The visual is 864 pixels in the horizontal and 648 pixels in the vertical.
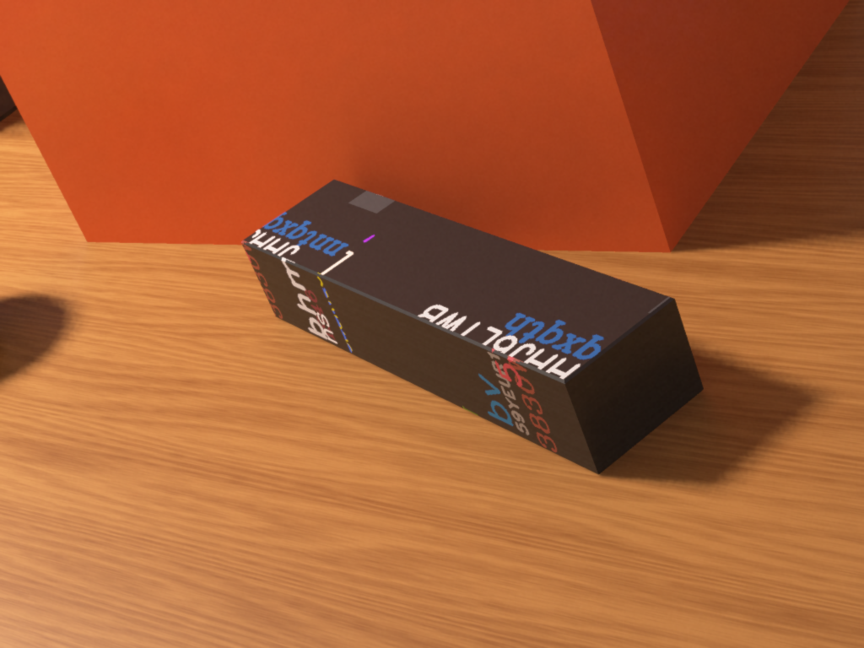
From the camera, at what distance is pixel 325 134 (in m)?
0.67

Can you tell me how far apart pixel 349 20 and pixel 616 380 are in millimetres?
186

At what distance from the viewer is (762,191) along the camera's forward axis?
631 mm

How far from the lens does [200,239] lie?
75.1 centimetres

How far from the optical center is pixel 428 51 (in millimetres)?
618

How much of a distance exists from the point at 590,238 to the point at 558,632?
0.644 feet

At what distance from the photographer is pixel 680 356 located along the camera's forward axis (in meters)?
0.53

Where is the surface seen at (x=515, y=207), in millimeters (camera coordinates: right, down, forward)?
(31, -43, 643)

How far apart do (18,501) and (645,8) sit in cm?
28.3

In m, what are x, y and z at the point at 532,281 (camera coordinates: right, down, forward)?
(0.032, -0.014, 0.561)

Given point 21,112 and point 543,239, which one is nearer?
point 543,239

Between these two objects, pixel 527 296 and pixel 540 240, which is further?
pixel 540 240

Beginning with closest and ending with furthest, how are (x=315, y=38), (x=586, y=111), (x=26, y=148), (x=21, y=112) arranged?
(x=586, y=111)
(x=315, y=38)
(x=21, y=112)
(x=26, y=148)

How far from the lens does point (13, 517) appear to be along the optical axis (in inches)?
24.44

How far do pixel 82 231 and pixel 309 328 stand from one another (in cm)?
18.4

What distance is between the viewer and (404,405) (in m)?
0.59

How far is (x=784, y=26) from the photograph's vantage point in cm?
68.5
